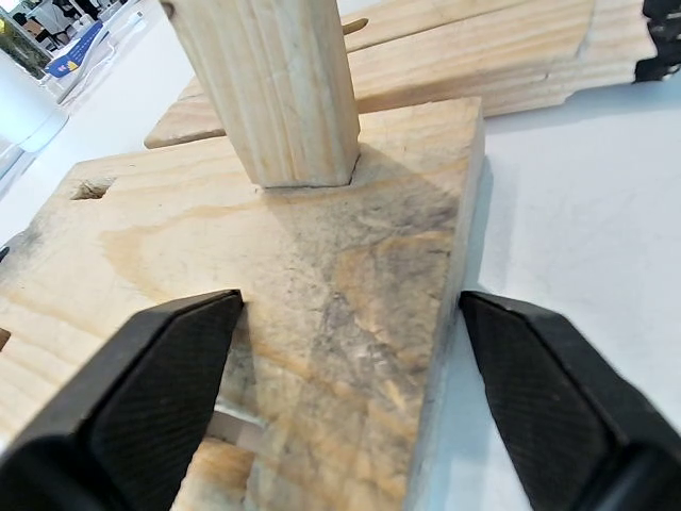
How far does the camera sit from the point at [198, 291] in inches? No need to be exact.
4 in
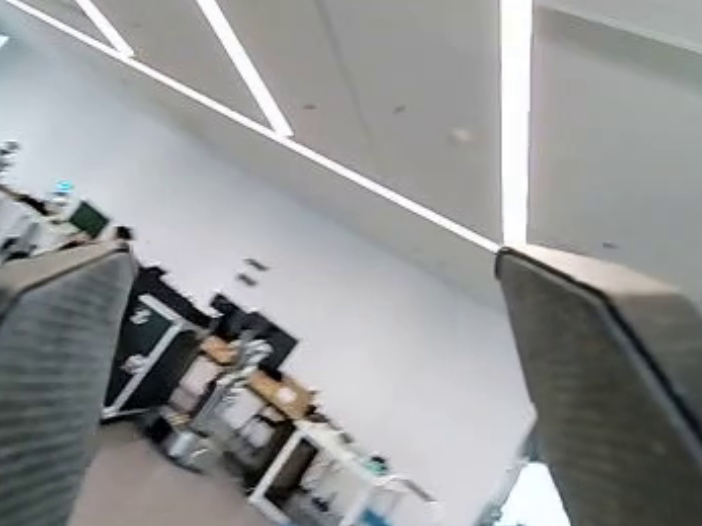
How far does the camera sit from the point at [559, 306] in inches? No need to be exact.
3 in
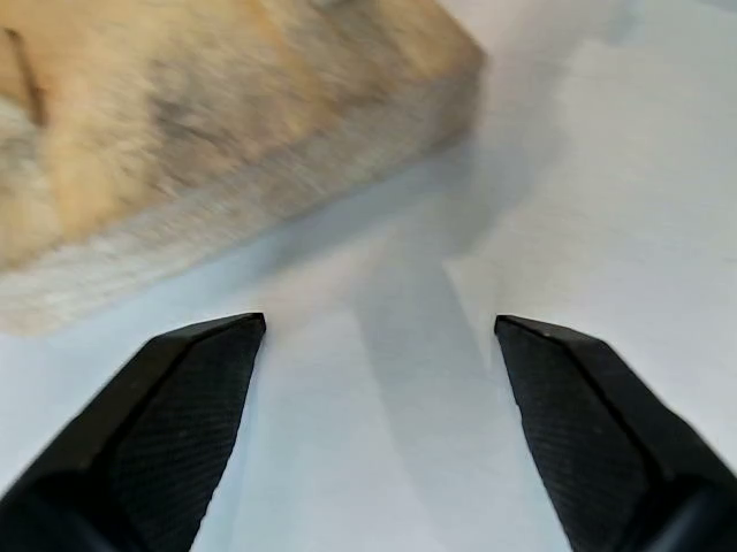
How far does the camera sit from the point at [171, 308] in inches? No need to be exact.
4 in
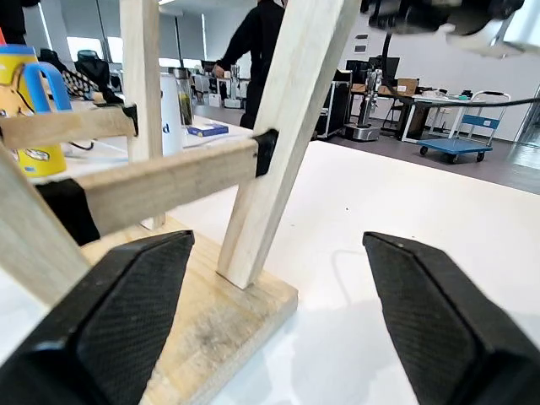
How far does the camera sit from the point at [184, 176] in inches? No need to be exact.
5 in
